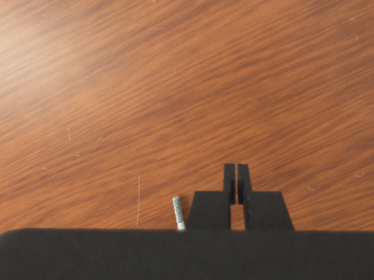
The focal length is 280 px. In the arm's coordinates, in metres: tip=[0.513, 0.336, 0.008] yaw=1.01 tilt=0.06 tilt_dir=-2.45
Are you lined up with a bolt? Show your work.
Bolt: at (178, 212)
Where the gripper would land: (240, 130)
Offset right in the image ≈ -0.053 m
Offset up in the image ≈ -0.072 m
Image right, in the arm's axes = (cos(yaw), sin(yaw)) = (cos(1.01), sin(1.01)) = (0.532, 0.847)
Image up, in the arm's axes = (-sin(yaw), cos(yaw)) = (-0.847, 0.532)
Move = offset right * image right + offset up * image up = -0.053 * (0.532, 0.847) + (-0.072) * (-0.847, 0.532) = (0.033, -0.083) m
Goal = tip + move = (0.513, 0.336) + (0.033, -0.083) = (0.546, 0.253) m
Distance to move = sqrt(0.033^2 + (-0.083)^2) = 0.089 m
Lined up (within 0.02 m)? 0.089 >= 0.02, so no
